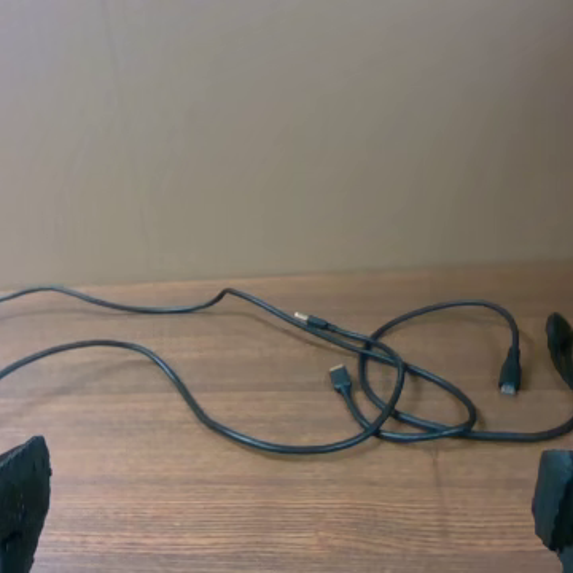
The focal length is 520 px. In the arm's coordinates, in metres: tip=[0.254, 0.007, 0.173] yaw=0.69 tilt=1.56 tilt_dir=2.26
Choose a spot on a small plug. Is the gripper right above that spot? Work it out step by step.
Small plug: pixel (513, 363)
Going straight down, the gripper lands: below the picture
Error right in the picture ≈ 0.157 m
Error up in the picture ≈ 0.278 m
Picture right, in the arm's axes = (cos(yaw), sin(yaw)) = (cos(0.69), sin(0.69)) = (0.771, 0.637)
Picture up, in the arm's axes = (-sin(yaw), cos(yaw)) = (-0.637, 0.771)
Move = error right * picture right + error up * picture up = 0.157 * (0.771, 0.637) + 0.278 * (-0.637, 0.771) = (-0.056, 0.314) m
New position = tip + move = (0.254, 0.007) + (-0.056, 0.314) = (0.198, 0.321) m
Length of the move = sqrt((-0.056)^2 + 0.314^2) = 0.319 m
Lined up (within 0.02 m)? 0.319 >= 0.02, so no
